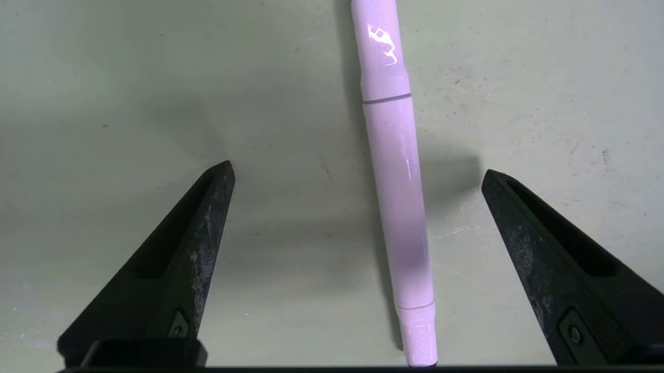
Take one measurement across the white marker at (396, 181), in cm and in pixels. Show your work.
Real span ≈ 1.5 cm
Endpoints: (376, 184), (420, 179)
Span in pixels = √((420 − 376)² + (184 − 179)²) = 44 px
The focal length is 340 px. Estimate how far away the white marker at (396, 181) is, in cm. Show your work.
Distance = focal length × real span ÷ span in pixels = 340 × 1.5 ÷ 44 = 11.6 cm
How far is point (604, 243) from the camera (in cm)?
14.3
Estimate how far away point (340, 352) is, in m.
0.15
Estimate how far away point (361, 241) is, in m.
0.14
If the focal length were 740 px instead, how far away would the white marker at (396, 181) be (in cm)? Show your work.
Distance = focal length × real span ÷ span in pixels = 740 × 1.5 ÷ 44 = 25.2 cm
